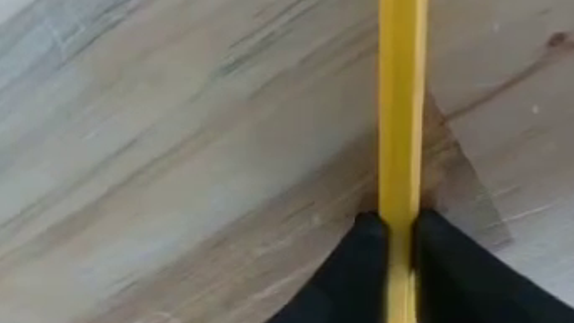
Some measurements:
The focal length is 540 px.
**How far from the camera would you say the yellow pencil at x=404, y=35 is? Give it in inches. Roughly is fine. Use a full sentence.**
The distance from the camera to the yellow pencil at x=404, y=35 is 3 in.

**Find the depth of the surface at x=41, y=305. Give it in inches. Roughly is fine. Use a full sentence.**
In this image, the depth of the surface at x=41, y=305 is roughly 5 in.

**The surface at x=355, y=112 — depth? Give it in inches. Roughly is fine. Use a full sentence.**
The distance between the lens and the surface at x=355, y=112 is 4 in.

